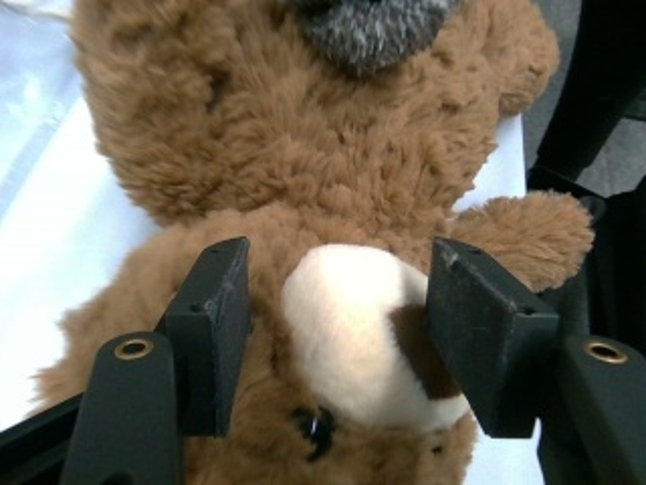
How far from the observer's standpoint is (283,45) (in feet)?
0.500

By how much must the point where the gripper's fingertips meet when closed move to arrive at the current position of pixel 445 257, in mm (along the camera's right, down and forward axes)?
(23, -4, -17)

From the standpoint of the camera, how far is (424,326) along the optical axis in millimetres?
103

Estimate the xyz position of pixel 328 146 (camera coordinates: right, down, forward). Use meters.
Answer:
(0.002, -0.035, 0.158)

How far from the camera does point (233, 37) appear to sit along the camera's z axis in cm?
14.7

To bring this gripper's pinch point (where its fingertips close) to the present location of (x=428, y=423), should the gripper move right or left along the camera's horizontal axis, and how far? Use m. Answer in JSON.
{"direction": "right", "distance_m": 0.019}

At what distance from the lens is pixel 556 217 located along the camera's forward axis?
0.624ft

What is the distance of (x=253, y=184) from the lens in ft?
0.519

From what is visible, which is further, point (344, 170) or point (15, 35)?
point (15, 35)

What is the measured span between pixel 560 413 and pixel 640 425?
14mm

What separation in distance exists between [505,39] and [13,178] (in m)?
0.279

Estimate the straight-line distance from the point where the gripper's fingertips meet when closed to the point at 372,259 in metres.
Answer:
0.010

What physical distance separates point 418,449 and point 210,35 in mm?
137

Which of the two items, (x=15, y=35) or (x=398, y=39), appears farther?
(x=15, y=35)

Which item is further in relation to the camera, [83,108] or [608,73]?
[608,73]

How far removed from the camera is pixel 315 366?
0.313 feet

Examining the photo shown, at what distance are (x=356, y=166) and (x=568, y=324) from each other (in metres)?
0.232

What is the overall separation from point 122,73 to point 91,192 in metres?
0.114

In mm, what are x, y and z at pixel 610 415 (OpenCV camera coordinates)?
(35, 21, 54)

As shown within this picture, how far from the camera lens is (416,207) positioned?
16.5 cm

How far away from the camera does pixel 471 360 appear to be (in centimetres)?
8.0

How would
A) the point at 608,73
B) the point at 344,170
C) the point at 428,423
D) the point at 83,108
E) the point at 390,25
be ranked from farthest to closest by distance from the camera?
1. the point at 608,73
2. the point at 83,108
3. the point at 344,170
4. the point at 390,25
5. the point at 428,423

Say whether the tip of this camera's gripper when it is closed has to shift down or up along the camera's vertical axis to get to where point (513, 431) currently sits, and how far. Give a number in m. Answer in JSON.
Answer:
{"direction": "down", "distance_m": 0.023}

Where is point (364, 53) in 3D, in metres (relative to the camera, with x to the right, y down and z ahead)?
(0.013, -0.060, 0.139)

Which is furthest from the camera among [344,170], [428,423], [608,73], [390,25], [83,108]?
[608,73]

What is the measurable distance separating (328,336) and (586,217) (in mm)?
151

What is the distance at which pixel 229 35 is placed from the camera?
14.6cm
